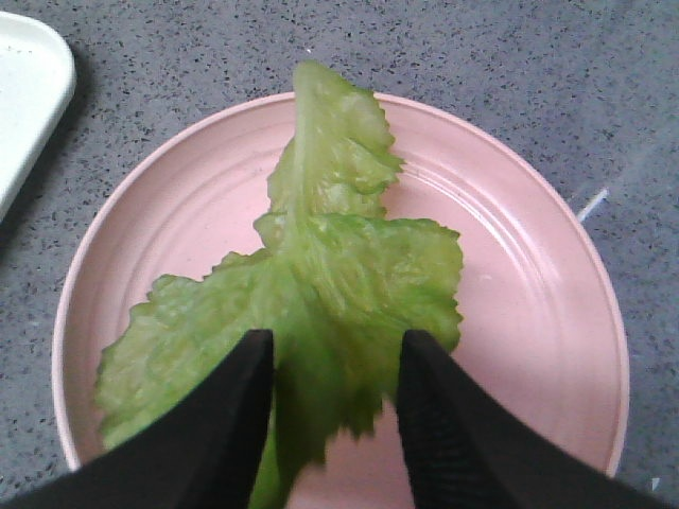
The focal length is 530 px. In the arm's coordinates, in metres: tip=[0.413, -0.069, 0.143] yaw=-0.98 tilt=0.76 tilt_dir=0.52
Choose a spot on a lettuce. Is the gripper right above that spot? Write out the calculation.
Lettuce: at (341, 278)
Going straight down, the gripper lands at: (329, 382)
Offset right in the image: about 0.003 m
Offset up in the image: about 0.032 m
Image right, in the arm's axes = (cos(yaw), sin(yaw)) = (cos(-0.98), sin(-0.98)) = (0.557, -0.830)
Image up, in the arm's axes = (-sin(yaw), cos(yaw)) = (0.830, 0.557)
Move = offset right * image right + offset up * image up = 0.003 * (0.557, -0.830) + 0.032 * (0.830, 0.557) = (0.028, 0.015) m
Goal = tip + move = (0.413, -0.069) + (0.028, 0.015) = (0.441, -0.054) m
Length of the move = sqrt(0.028^2 + 0.015^2) = 0.032 m
Lined up (within 0.02 m)? 0.032 >= 0.02, so no
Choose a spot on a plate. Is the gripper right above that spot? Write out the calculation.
Plate: at (543, 345)
Going straight down, the gripper lands at: (329, 382)
Offset right in the image: about 0.088 m
Offset up in the image: about 0.024 m
Image right, in the arm's axes = (cos(yaw), sin(yaw)) = (cos(-0.98), sin(-0.98)) = (0.557, -0.830)
Image up, in the arm's axes = (-sin(yaw), cos(yaw)) = (0.830, 0.557)
Move = offset right * image right + offset up * image up = 0.088 * (0.557, -0.830) + 0.024 * (0.830, 0.557) = (0.069, -0.060) m
Goal = tip + move = (0.413, -0.069) + (0.069, -0.060) = (0.482, -0.129) m
Length of the move = sqrt(0.069^2 + (-0.060)^2) = 0.091 m
Lined up (within 0.02 m)? 0.091 >= 0.02, so no
